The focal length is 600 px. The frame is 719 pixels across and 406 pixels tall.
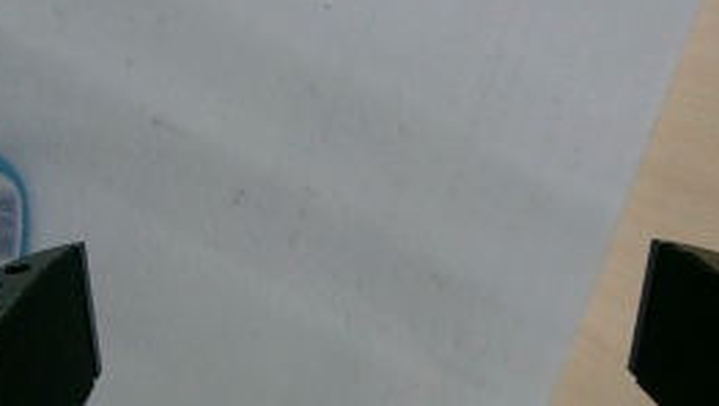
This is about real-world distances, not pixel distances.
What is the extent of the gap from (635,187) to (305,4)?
164 millimetres

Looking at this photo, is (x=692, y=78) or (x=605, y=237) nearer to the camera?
(x=605, y=237)

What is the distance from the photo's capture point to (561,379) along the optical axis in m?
0.259

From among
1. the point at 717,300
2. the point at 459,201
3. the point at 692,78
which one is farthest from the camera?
the point at 692,78

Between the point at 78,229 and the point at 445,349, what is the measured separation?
0.153 metres

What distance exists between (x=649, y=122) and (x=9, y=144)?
26.2 cm

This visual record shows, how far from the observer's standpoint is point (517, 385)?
23.8 centimetres

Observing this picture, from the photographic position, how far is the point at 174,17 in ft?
0.798

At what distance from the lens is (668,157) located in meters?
0.279

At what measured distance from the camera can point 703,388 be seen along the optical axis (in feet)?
0.286

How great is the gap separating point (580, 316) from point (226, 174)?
0.152 metres

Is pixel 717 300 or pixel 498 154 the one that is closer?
pixel 717 300

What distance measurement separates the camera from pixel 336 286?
235 millimetres

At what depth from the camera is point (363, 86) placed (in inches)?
9.78

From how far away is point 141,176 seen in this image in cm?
23.2

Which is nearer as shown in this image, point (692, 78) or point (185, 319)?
point (185, 319)

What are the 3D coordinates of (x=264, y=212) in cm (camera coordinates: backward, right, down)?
(-23.6, -3.8, 0.4)

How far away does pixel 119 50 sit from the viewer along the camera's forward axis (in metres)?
0.238

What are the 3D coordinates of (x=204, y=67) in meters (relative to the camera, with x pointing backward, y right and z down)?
(-0.242, -0.064, -0.056)

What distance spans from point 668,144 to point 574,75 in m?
0.058

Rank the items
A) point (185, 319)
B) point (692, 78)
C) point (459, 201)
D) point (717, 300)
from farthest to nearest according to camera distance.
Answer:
1. point (692, 78)
2. point (459, 201)
3. point (185, 319)
4. point (717, 300)

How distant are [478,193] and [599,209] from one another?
5.0 centimetres

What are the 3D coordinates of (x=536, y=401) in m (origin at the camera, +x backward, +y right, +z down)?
(-0.239, 0.069, 0.078)
